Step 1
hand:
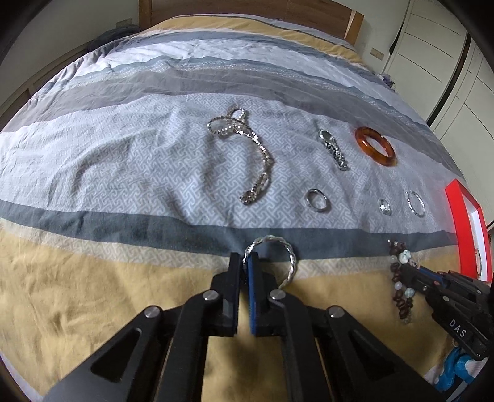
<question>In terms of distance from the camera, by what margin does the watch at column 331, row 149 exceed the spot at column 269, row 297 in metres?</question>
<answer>0.118</answer>
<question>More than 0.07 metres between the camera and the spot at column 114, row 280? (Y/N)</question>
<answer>Y</answer>
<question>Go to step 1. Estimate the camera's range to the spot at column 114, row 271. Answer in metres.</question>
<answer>0.100</answer>
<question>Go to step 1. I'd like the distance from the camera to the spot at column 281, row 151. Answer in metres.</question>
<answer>0.176</answer>
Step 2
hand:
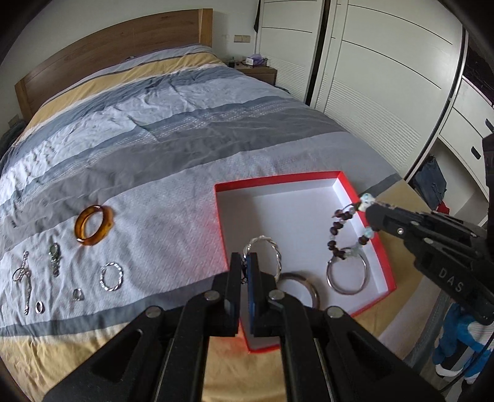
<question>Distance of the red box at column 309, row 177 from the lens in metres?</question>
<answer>0.278</answer>
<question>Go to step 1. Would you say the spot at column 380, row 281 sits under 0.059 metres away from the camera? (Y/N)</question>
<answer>N</answer>
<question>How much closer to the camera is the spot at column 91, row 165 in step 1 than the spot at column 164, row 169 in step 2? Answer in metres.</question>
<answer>0.174</answer>
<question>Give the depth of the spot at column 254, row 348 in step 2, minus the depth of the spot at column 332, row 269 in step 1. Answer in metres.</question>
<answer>0.042</answer>
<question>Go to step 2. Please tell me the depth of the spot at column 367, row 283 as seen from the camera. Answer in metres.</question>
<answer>0.213</answer>
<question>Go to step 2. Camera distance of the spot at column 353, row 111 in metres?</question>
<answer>0.948</answer>
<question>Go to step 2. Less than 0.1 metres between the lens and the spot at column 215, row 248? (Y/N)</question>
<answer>N</answer>
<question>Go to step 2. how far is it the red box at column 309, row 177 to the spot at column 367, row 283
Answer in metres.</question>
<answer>0.182</answer>
